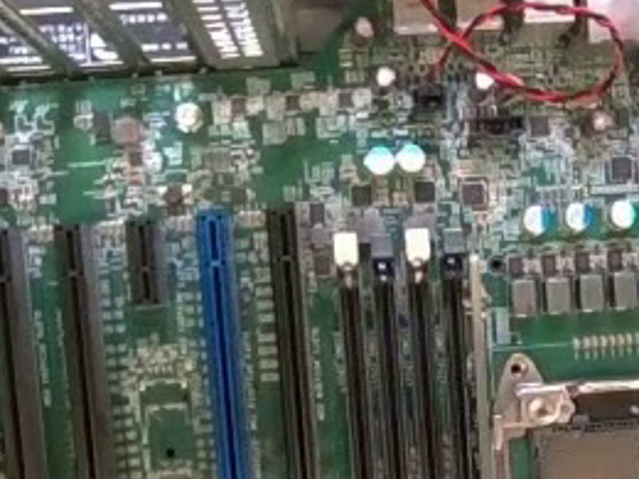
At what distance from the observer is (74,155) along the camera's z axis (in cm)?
30.2

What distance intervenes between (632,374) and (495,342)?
1.75 inches

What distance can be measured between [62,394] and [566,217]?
16.1cm

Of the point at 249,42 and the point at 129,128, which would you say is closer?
the point at 249,42

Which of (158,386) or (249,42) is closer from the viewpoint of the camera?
(249,42)

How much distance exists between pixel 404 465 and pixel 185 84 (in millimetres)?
132

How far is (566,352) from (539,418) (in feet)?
0.075

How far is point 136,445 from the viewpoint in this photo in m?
0.295

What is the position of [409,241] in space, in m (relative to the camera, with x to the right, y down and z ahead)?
(0.026, 0.001, 0.278)

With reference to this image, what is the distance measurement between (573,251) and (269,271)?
93 millimetres

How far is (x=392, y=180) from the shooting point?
0.979ft

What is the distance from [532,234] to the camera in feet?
0.955

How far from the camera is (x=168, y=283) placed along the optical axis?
0.298 m

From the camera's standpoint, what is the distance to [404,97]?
0.985ft

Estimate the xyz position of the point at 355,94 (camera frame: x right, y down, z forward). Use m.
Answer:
(0.012, -0.043, 0.301)

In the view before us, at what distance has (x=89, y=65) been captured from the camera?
0.968 feet

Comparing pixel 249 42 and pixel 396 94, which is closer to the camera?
pixel 249 42

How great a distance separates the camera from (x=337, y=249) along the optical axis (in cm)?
27.9

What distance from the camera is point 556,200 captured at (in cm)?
29.6

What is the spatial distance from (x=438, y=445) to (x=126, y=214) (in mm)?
117

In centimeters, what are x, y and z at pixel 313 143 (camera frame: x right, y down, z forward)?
(-0.1, -2.8, 30.0)
